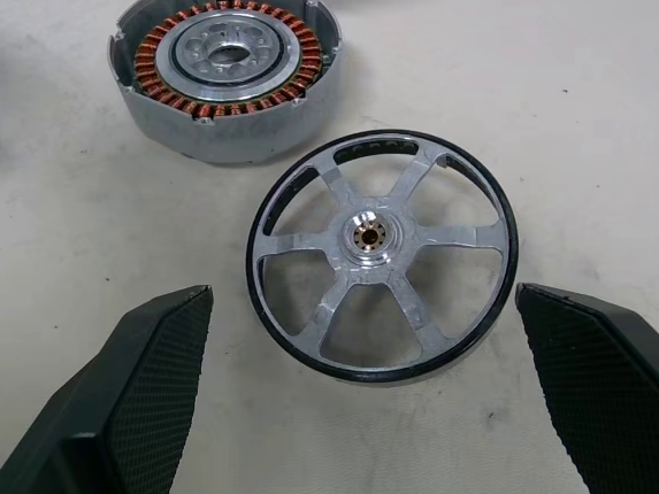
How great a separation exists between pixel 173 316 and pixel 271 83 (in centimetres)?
11.9

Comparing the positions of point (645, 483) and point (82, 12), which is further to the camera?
point (82, 12)

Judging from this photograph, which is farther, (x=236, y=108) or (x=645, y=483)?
(x=236, y=108)

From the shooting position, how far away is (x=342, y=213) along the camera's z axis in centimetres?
14.3

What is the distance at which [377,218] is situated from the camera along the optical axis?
0.461ft

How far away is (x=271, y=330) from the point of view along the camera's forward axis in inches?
5.13

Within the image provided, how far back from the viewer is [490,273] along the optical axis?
153mm

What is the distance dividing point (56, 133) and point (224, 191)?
7.6cm

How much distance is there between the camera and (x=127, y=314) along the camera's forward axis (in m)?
0.08

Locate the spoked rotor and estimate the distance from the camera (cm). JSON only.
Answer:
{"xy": [383, 255], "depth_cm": 13.5}

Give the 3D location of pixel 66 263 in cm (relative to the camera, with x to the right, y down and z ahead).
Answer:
(-9.1, 0.6, 15.2)

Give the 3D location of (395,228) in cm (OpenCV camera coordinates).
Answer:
(2.0, -0.6, 13.9)

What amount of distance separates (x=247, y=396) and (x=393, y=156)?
0.338 feet

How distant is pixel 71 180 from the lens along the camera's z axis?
0.17 m

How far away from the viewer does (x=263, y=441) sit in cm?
12.5

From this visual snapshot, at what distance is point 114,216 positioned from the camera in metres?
0.16

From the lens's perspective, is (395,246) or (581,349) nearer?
(581,349)

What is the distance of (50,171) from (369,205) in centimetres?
12.4
